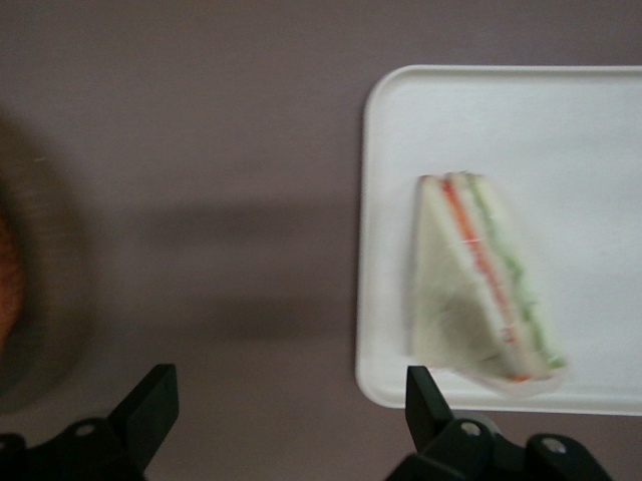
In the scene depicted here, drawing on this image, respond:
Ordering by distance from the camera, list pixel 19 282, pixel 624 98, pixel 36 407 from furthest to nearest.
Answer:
pixel 36 407, pixel 19 282, pixel 624 98

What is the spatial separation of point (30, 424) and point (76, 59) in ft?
1.047

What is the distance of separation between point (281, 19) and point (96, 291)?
0.842 feet

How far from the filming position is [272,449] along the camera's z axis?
350mm

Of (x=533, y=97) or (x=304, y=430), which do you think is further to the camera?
(x=304, y=430)

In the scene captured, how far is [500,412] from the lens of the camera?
330mm

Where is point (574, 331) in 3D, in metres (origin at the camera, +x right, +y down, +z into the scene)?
(0.201, 0.069, 0.310)

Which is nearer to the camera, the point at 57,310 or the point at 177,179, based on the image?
the point at 177,179

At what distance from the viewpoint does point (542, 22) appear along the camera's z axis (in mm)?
262

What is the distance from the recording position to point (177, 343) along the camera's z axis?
0.329 meters

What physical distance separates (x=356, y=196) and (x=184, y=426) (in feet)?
0.839

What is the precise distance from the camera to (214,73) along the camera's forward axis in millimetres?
279

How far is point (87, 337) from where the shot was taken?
330 millimetres

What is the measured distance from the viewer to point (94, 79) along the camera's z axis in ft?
0.930

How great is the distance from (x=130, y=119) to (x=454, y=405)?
343mm

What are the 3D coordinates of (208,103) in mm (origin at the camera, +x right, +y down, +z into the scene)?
(-85, -104, 284)

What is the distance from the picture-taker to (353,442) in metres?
0.345

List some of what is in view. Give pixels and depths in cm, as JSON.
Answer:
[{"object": "sandwich", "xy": [479, 276], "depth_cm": 29.8}]
